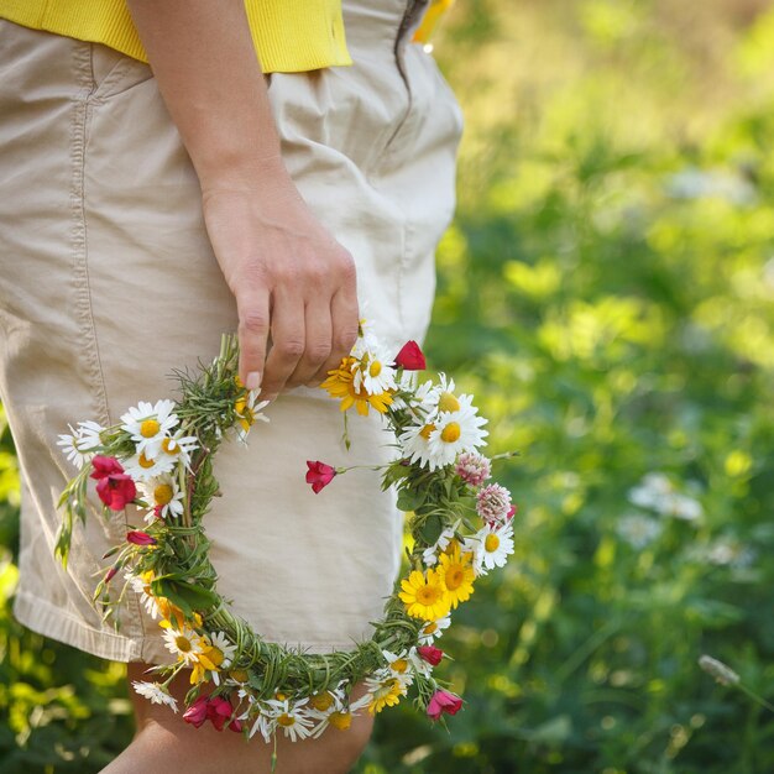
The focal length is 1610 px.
**Question:** How long is the white daisy located at <444, 434> in reality (centimeters)?
**Answer:** 5.0 cm, roughly.

**Question:** Tell me the distance between the camera and the white daisy located at <444, 434>. Use centimeters.
**Answer:** Approximately 95.7 cm.

**Question:** Find the true width of the flower wreath located at <189, 576>. Use centimeters.
**Answer:** My estimate is 26.7 cm.

**Question:** Depth of the flower wreath located at <189, 576> from the viewer (centimeters)?
**Answer:** The flower wreath located at <189, 576> sits about 90.4 cm away.

**Question:** Calculate the distance from the white daisy located at <444, 434> to the flower wreath located at <189, 576>. Use centimeters.
**Answer:** Approximately 17.4 cm.

